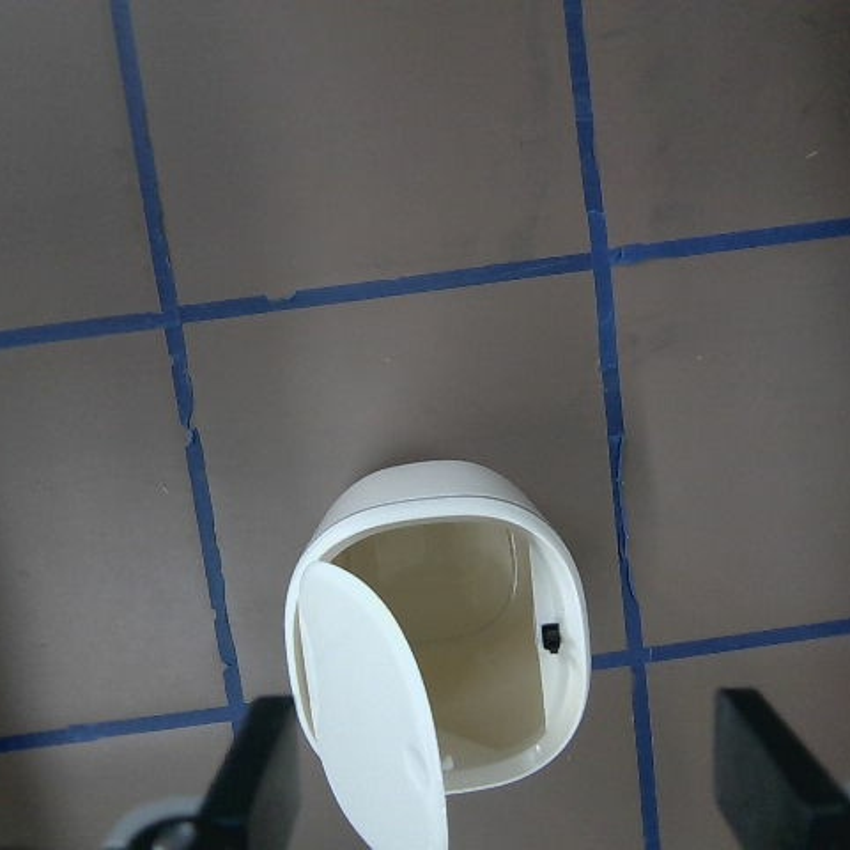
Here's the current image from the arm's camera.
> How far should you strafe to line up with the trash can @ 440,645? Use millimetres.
left 14 mm
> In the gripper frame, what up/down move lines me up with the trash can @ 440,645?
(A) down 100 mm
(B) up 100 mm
A
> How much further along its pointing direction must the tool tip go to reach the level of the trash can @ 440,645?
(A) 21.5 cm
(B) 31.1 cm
B
